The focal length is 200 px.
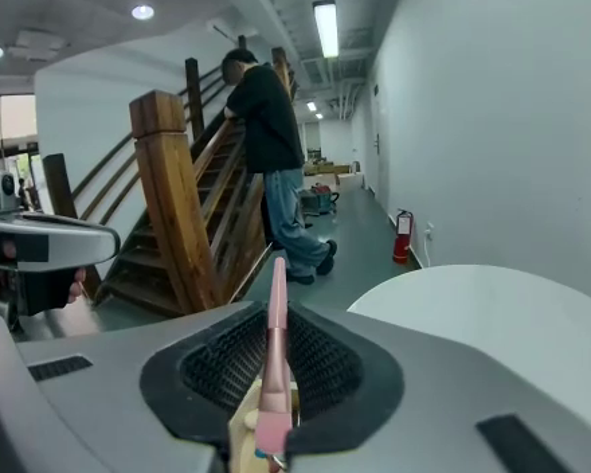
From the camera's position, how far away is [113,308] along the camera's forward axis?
52.48 inches

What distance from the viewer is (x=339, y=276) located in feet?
5.770

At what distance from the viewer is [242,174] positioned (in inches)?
53.51

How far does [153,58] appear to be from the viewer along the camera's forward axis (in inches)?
65.71

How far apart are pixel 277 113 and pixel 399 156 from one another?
1.534 meters

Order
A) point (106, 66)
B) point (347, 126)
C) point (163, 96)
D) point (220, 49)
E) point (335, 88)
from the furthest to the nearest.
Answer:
point (347, 126) → point (335, 88) → point (220, 49) → point (106, 66) → point (163, 96)

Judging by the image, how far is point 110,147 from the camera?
1.460 meters

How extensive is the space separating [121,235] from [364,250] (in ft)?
8.176

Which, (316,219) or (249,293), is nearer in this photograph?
(249,293)

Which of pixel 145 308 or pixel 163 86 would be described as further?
pixel 163 86

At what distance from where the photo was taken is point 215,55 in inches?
113.17

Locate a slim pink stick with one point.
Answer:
[276, 307]

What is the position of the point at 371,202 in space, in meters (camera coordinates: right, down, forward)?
(1.400, -0.600, 3.619)

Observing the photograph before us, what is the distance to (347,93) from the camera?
3964mm

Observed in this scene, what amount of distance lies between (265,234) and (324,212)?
1.384 metres

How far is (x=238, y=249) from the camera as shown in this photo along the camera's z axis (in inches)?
59.26

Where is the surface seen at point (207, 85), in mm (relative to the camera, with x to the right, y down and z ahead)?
(-1539, -2633, 2780)

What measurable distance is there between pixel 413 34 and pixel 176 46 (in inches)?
125.83
